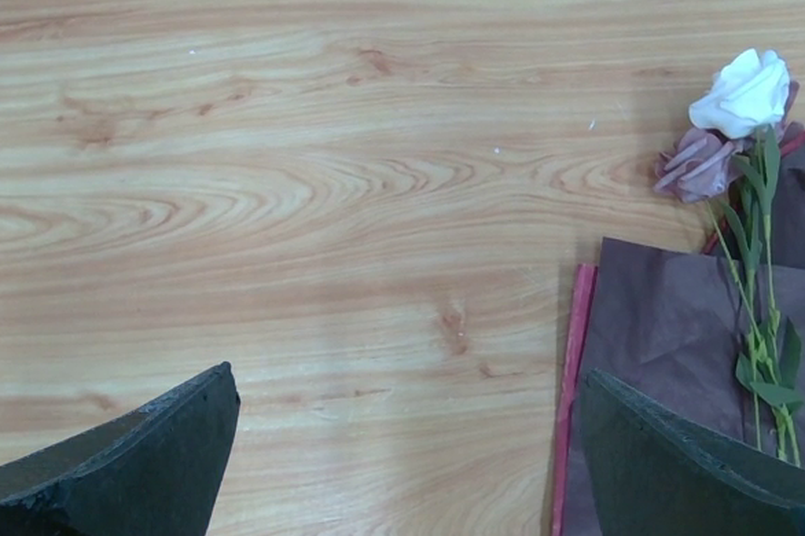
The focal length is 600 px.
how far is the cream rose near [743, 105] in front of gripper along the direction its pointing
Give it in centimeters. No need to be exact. About 20 cm
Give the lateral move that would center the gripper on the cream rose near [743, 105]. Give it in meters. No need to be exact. Right 0.18 m
